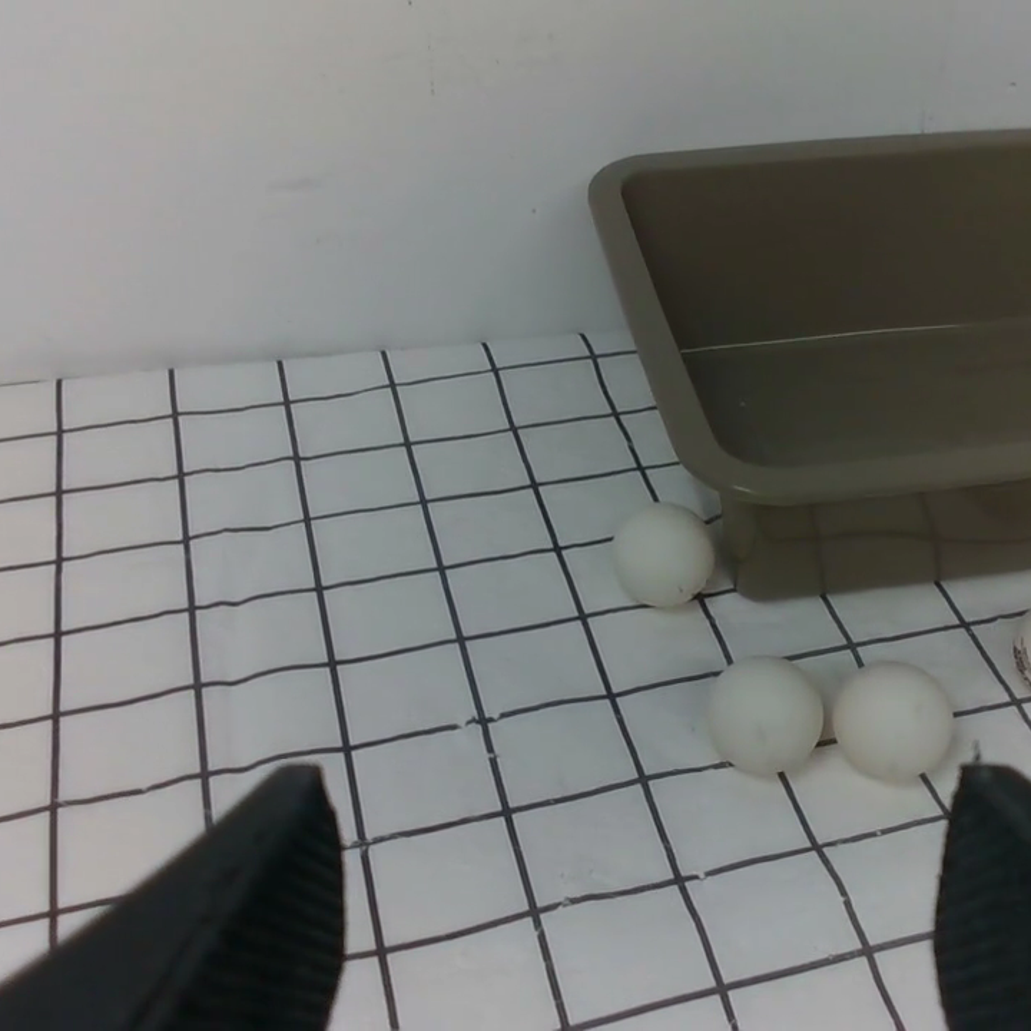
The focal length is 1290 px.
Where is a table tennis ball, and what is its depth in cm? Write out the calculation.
Pixel: (761, 703)
Endpoints: (765, 657), (765, 775)
Apparent span = 775 − 657 = 118 px
Physical span ≈ 4.0 cm
Depth = focal length × physical span / apparent span = 1290 × 4.0 / 118 = 43.7 cm
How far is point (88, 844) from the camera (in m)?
0.42
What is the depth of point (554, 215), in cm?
60.0
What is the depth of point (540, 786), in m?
0.44
